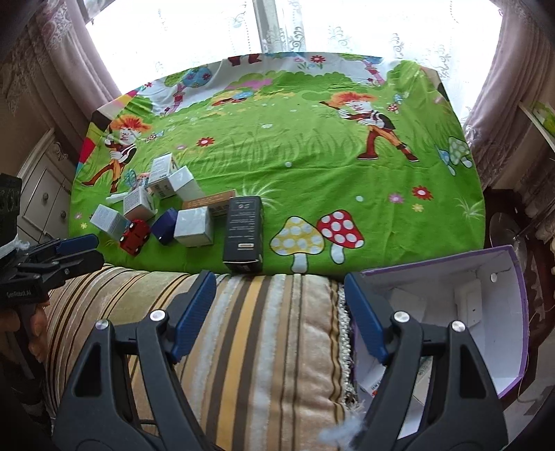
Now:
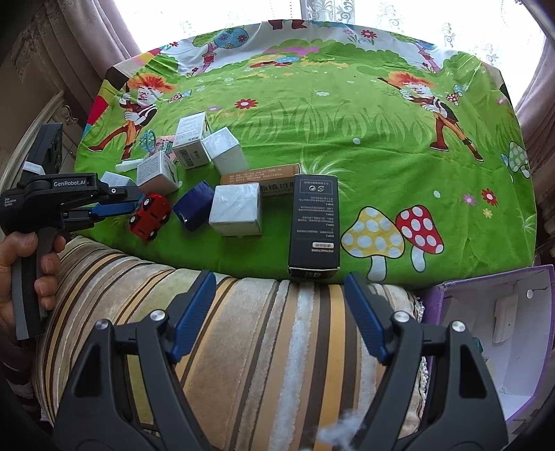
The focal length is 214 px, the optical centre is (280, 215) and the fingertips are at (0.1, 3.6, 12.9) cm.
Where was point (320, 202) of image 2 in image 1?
[245, 216]
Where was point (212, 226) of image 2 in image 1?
[177, 239]
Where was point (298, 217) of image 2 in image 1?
[229, 227]
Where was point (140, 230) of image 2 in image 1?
[128, 246]
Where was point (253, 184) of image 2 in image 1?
[203, 207]
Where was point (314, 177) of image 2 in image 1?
[243, 198]
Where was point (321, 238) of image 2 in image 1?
[244, 240]
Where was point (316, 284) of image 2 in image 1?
[246, 275]
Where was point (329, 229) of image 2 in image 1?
[250, 234]
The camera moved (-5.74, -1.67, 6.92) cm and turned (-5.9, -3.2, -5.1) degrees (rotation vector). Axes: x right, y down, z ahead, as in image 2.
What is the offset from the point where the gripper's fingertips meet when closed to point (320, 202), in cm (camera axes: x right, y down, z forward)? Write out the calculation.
Match in image 1: (245, 216)
Lens distortion: small
Without the rotation = (245, 216) rotated by (5.9, 3.2, 5.1) degrees = (258, 191)
Shift in x = 258 - 320 = -62 px
Pixels from centre = 258 - 280 = -22 px
Depth = (focal length * move right - pixels from centre * move ahead) / shift = (214 * (-5.74) - (-22) * 6.92) / (-62) = (-1228.36 - (-152.24)) / (-62) = -1076.12 / (-62) = 17.4 cm
Right of the camera = (x - centre x) * depth / focal length = (320 - 280) * 17.4 / 214 = 3.3 cm
Down from the camera = (y - centre y) * depth / focal length = (202 - 215) * 17.4 / 214 = -1.1 cm
Offset = (right, down, depth) - fingertips = (3.3, -1.1, 17.4) - (0.1, 3.6, 12.9) = (3.2, -4.7, 4.5) cm
Between the fingers? no
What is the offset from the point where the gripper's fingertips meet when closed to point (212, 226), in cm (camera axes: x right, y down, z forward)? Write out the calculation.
Match in image 1: (177, 239)
Lens distortion: too large to triangulate
Depth by eye ≈ 18.7 cm
Right of the camera ≈ -6.2 cm
Down from the camera ≈ 0.9 cm
Offset = (right, down, depth) - fingertips = (-6.2, 0.9, 18.7) - (0.1, 3.6, 12.9) = (-6.3, -2.7, 5.8) cm
Between the fingers? no
